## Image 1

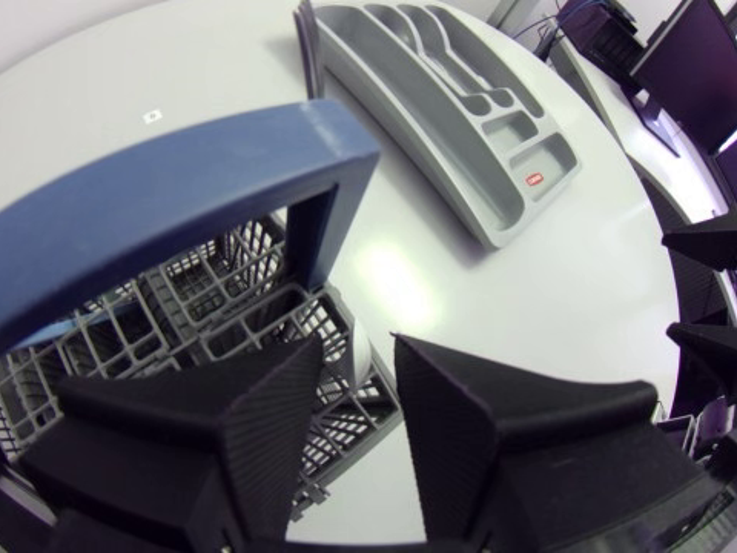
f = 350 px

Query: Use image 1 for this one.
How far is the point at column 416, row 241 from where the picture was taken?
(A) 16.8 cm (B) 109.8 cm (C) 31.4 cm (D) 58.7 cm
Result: C
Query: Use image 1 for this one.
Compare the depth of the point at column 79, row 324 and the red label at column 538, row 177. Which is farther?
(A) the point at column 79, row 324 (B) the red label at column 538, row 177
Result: B
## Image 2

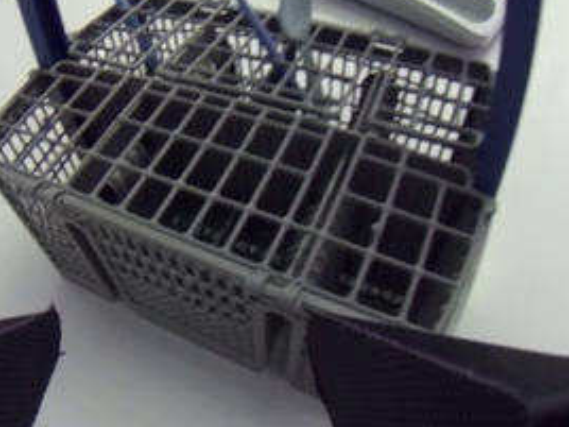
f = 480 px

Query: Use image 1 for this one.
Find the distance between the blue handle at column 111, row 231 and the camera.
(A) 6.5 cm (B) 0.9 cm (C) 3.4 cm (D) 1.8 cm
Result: C
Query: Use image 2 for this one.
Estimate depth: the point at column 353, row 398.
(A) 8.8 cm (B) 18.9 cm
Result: A
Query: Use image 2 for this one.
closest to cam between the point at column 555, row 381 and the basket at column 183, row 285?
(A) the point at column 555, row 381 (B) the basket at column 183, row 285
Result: A
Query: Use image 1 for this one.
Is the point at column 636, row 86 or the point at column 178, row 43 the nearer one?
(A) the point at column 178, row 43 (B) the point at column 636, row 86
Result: A
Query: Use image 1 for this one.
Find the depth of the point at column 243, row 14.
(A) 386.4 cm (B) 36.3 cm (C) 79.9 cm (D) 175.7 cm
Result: B
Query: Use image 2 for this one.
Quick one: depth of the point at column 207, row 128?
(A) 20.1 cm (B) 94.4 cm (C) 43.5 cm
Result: A
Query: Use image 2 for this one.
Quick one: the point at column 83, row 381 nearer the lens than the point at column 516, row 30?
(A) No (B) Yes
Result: A
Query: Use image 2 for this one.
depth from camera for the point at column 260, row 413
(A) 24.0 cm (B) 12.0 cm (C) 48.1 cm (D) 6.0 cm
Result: A
